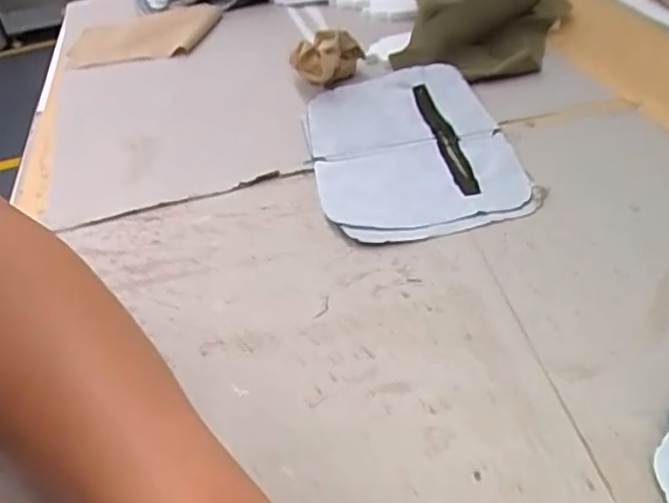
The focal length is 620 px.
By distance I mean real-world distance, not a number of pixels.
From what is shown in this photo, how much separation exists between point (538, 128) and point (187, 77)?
0.357 metres

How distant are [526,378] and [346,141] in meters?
0.247

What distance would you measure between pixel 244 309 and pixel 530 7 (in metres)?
0.380

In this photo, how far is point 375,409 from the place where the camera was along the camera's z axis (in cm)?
28.3

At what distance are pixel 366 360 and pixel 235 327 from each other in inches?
2.96

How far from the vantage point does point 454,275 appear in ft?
1.148

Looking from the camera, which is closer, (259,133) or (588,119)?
(588,119)

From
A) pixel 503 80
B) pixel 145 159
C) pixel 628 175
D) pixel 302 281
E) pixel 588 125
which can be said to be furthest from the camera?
pixel 145 159

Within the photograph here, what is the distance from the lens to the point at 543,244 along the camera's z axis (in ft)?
1.175

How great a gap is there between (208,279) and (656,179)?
27.9cm

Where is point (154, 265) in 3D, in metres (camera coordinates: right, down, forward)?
(-0.109, 0.008, 0.377)

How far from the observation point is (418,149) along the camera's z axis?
1.471 feet

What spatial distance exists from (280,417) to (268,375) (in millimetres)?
26

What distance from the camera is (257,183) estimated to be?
1.433 feet

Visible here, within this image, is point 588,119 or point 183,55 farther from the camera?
point 183,55

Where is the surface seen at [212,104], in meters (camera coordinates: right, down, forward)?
(-0.127, -0.153, 0.647)

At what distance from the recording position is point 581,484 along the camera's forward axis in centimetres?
24.7

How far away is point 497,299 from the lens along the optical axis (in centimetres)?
33.0

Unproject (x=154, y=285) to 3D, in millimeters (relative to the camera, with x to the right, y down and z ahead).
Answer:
(-105, 20, 362)

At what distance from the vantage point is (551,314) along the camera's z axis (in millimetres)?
311

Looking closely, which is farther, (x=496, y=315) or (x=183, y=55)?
(x=183, y=55)

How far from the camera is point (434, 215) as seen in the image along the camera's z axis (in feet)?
1.247

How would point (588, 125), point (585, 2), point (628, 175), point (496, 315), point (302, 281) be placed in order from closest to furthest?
point (496, 315) → point (302, 281) → point (628, 175) → point (588, 125) → point (585, 2)
